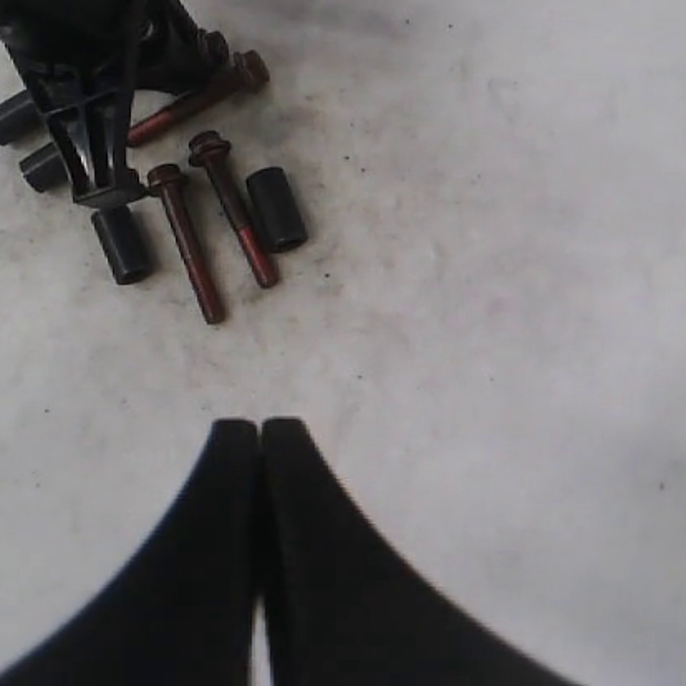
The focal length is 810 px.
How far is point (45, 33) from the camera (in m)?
0.271
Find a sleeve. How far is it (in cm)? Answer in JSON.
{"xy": [274, 211], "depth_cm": 34.4}
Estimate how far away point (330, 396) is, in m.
0.336
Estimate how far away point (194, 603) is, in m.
0.071
